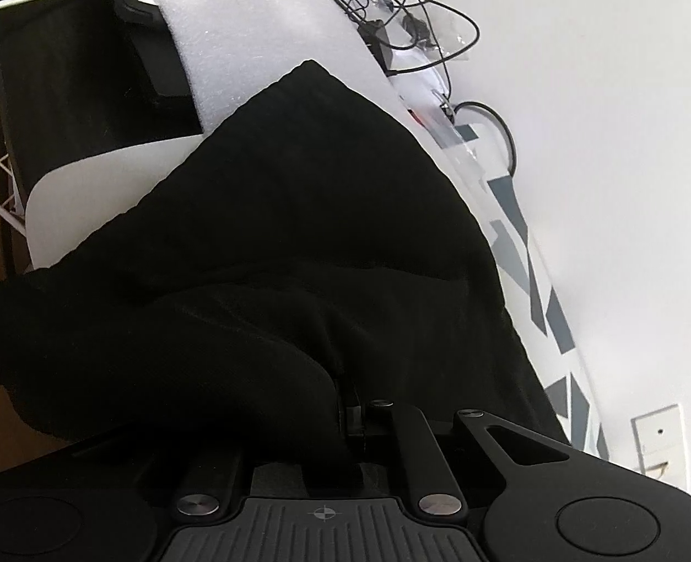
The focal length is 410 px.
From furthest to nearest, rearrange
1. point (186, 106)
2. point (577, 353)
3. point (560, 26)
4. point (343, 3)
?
point (577, 353), point (560, 26), point (343, 3), point (186, 106)

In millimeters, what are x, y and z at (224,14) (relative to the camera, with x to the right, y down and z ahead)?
(-77, -179, 226)

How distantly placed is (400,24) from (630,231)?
458mm

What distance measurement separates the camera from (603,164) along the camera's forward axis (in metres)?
0.509

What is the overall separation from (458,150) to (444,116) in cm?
6.0

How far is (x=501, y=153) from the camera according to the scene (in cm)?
58.1

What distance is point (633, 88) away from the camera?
444mm

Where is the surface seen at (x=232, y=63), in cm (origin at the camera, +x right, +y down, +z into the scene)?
(-6.6, -13.1, 21.7)

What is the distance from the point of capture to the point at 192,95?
7.52 inches

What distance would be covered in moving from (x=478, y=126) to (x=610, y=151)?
0.208m

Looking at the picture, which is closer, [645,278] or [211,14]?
[211,14]

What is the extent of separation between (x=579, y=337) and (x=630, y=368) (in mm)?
111

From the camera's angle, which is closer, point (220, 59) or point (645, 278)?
point (220, 59)

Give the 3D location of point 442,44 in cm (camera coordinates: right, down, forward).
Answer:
(15.9, -37.3, 56.8)

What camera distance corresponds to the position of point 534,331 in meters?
0.437

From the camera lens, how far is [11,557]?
0.112 ft

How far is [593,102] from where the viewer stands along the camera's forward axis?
0.488 metres

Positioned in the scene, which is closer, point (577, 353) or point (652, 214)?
point (652, 214)

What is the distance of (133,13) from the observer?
6.69 inches

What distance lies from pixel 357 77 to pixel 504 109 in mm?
336

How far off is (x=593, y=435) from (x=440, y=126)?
50.9cm

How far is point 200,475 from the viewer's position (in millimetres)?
67

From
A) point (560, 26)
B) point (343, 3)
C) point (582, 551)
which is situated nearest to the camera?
point (582, 551)
